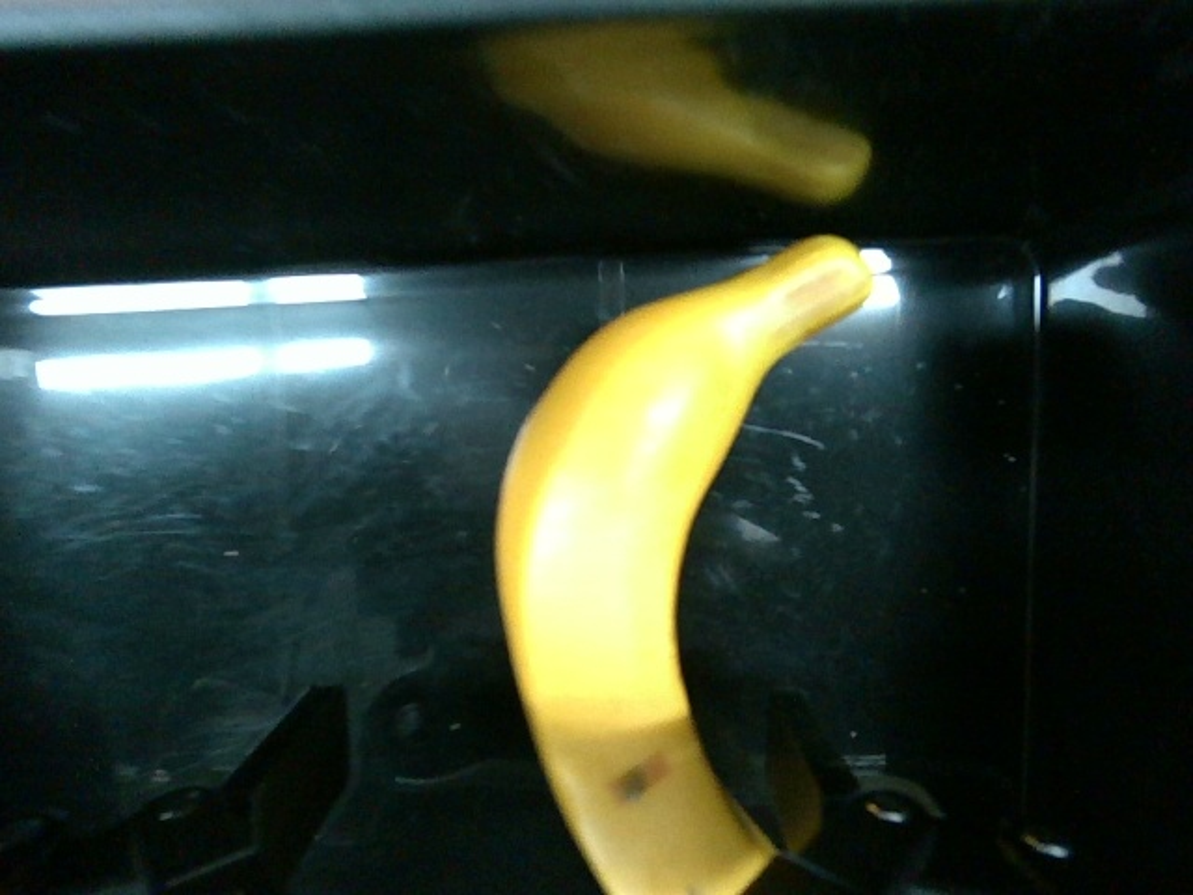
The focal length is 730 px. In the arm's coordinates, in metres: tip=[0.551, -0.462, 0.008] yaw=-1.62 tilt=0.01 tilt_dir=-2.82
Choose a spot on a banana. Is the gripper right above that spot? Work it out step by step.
Banana: pixel (623, 446)
Where the gripper would land: (557, 728)
Error right in the picture ≈ 0.016 m
Error up in the picture ≈ 0.067 m
Picture right, in the arm's axes = (cos(yaw), sin(yaw)) = (cos(-1.62), sin(-1.62)) = (-0.049, -0.999)
Picture up, in the arm's axes = (-sin(yaw), cos(yaw)) = (0.999, -0.049)
Move = error right × picture right + error up × picture up = 0.016 × (-0.049, -0.999) + 0.067 × (0.999, -0.049) = (0.066, -0.019) m
Target = tip + move = (0.551, -0.462) + (0.066, -0.019) = (0.617, -0.481) m
Distance to move = √(0.066² + (-0.019)²) = 0.069 m
Lined up (within 0.02 m)? 0.069 ≥ 0.02, so no
